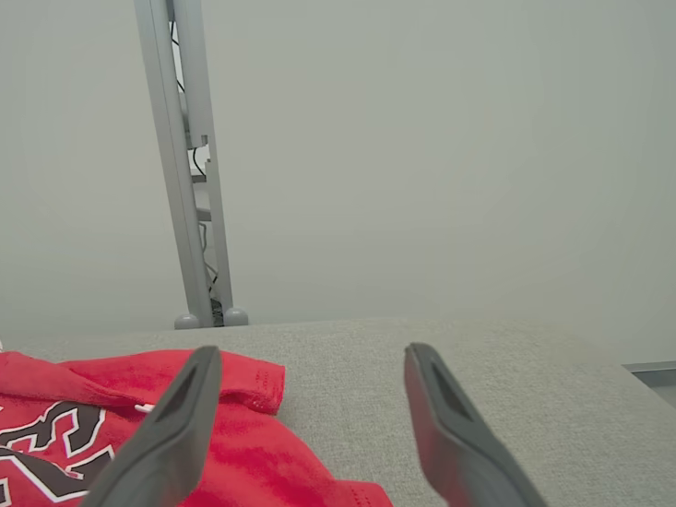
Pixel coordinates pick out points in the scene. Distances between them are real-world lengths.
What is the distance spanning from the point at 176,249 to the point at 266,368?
17.27 inches

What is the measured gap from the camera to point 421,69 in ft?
2.078

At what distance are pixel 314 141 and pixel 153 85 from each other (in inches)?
8.49

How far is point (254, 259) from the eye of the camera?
27.16 inches

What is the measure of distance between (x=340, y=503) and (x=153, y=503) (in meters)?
0.152

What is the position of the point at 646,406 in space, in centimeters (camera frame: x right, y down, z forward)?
(21.8, 10.8, 32.1)

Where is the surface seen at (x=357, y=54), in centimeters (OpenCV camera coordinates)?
(2.2, -24.9, 61.8)

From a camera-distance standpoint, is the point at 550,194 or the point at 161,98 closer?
the point at 161,98

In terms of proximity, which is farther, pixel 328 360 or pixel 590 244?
pixel 590 244

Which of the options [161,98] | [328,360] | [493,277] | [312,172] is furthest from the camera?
[493,277]

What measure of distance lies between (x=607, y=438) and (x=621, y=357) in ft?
2.169

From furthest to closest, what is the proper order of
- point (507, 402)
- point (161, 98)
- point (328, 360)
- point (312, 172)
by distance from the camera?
1. point (312, 172)
2. point (161, 98)
3. point (328, 360)
4. point (507, 402)

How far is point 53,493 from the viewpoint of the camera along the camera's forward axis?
19.4 cm

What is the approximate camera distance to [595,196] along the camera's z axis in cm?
72.5

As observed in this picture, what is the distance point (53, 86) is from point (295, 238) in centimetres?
36.1

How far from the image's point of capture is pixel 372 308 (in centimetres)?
74.2

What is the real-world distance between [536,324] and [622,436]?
16.5 centimetres

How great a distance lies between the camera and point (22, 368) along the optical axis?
10.93 inches

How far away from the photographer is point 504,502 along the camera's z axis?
0.063 metres

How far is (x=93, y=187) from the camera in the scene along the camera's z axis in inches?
23.92

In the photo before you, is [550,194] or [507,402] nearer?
[507,402]

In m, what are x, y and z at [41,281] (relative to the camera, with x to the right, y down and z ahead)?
(-0.433, 0.039, 0.631)

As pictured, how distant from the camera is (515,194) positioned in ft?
2.321
